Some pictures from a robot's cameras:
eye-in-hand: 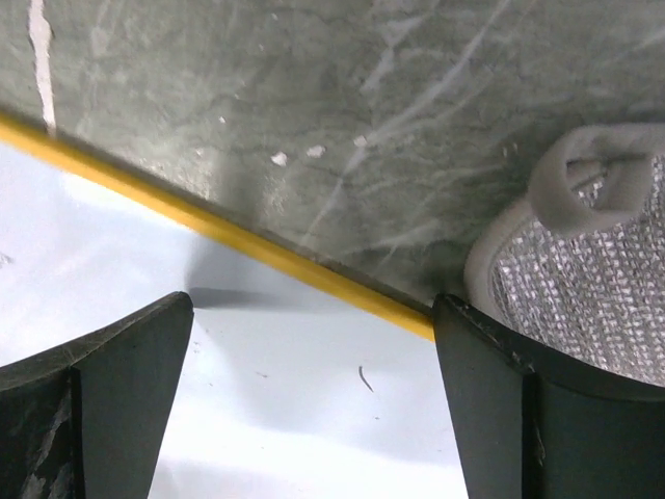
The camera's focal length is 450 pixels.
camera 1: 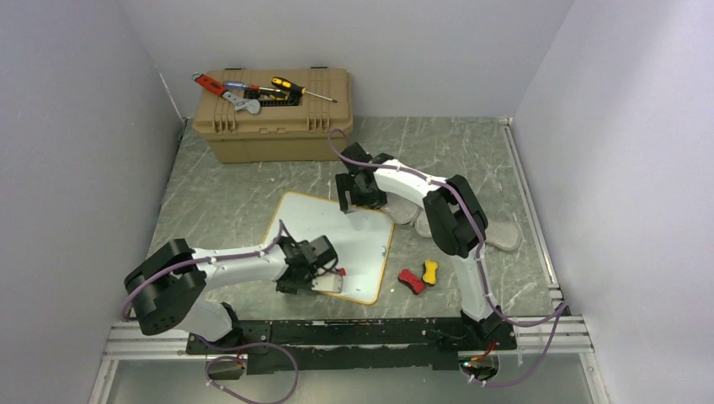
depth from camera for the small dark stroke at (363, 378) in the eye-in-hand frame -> approximately 17.0 cm
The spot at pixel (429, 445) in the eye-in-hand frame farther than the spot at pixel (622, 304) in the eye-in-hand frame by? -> approximately 4.5 cm
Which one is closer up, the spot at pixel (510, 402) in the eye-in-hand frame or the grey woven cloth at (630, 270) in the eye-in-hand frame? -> the spot at pixel (510, 402) in the eye-in-hand frame
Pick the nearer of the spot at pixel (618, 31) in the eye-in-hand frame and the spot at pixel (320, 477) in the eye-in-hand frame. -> the spot at pixel (618, 31) in the eye-in-hand frame
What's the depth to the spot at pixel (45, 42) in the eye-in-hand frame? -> approximately 12.1 cm
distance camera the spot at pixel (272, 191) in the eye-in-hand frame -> approximately 13.7 cm
